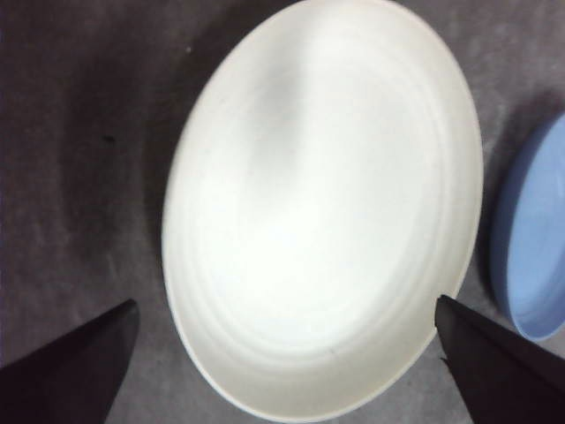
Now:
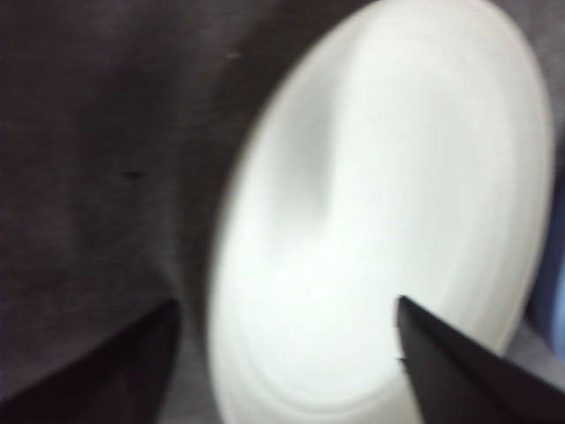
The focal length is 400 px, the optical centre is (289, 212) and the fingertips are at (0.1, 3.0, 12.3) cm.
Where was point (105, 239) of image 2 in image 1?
[87, 189]
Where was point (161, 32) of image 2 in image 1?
[131, 31]
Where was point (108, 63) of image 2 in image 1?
[88, 53]
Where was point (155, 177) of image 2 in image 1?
[126, 141]
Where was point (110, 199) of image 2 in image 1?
[91, 157]
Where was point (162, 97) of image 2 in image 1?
[132, 81]
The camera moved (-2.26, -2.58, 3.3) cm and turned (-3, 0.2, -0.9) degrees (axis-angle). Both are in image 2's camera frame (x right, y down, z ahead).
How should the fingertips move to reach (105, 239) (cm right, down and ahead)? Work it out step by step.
Match in image 1: (87, 189)
Lens distortion: small
Corrected for the turn = (87, 189) rotated by (3, -0.2, 0.9) degrees = (85, 165)
Shift in y = 165 − 239 = -74 px
Pixels from centre = 165 − 212 = -47 px
Depth = (focal length × move down − pixels from centre × move ahead) ÷ shift = (400 × (-2.58) − (-47) × 3.3) ÷ (-74) = (-1032 − (-155.1)) ÷ (-74) = -876.9 ÷ (-74) = 11.8 cm
Right of the camera = (x − centre x) × depth ÷ focal length = (105 − 289) × 11.8 ÷ 400 = -5.4 cm
Down from the camera = (y − centre y) × depth ÷ focal length = (239 − 212) × 11.8 ÷ 400 = 0.8 cm
Offset = (right, down, depth) − fingertips = (-5.4, 0.8, 11.8) − (0.1, 3.0, 12.3) = (-5.5, -2.2, -0.5) cm
Would closing now pinch that exact spot? no
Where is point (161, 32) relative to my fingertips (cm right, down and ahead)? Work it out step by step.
Match in image 1: (131, 31)
Lens distortion: small
Corrected for the turn = (131, 31) rotated by (3, -0.2, 0.9) degrees = (128, 2)
Shift in x = 128 − 161 = -33 px
Pixels from centre = 128 − 289 = -161 px
Depth = (focal length × move right − pixels from centre × move ahead) ÷ shift = (400 × (-2.26) − (-161) × 3.3) ÷ (-33) = (-904 − (-531.3)) ÷ (-33) = -372.7 ÷ (-33) = 11.3 cm
Right of the camera = (x − centre x) × depth ÷ focal length = (161 − 289) × 11.3 ÷ 400 = -3.6 cm
Down from the camera = (y − centre y) × depth ÷ focal length = (32 − 212) × 11.3 ÷ 400 = -5.1 cm
Offset = (right, down, depth) − fingertips = (-3.6, -5.1, 11.3) − (0.1, 3.0, 12.3) = (-3.7, -8.1, -1.0) cm
Would closing now pinch that exact spot? no
